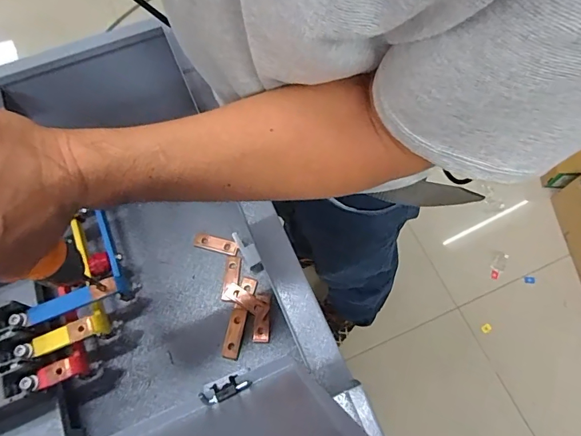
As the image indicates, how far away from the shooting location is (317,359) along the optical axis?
15.24 inches

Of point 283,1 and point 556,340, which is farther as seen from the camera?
point 556,340

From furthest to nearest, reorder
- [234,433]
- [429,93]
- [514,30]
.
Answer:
[234,433] > [429,93] > [514,30]

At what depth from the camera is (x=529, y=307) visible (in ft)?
3.98

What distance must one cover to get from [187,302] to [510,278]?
1030 millimetres

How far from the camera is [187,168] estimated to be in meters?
0.27

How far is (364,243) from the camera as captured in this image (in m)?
0.59

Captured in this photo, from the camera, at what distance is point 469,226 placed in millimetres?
1258

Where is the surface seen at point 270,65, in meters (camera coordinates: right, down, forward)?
(-0.013, -0.097, 0.272)

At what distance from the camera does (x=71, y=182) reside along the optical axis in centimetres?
25.5

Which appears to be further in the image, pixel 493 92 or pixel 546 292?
pixel 546 292

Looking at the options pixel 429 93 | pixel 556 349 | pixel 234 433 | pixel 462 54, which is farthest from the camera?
pixel 556 349

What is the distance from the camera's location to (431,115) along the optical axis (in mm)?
221

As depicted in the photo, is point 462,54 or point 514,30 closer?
point 514,30

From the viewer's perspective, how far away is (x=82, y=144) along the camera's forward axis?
0.836 feet

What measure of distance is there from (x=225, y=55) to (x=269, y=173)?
0.287ft

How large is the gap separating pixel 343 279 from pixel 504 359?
0.74 meters

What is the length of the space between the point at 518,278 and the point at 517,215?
18.6 centimetres

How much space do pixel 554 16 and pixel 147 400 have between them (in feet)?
1.74

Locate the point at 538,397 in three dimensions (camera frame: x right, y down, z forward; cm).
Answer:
(66.1, 47.8, 114.4)

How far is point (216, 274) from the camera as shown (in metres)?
0.57

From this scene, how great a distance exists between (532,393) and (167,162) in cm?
124.9

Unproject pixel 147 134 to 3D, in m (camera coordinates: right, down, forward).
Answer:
(-0.089, -0.052, 0.266)
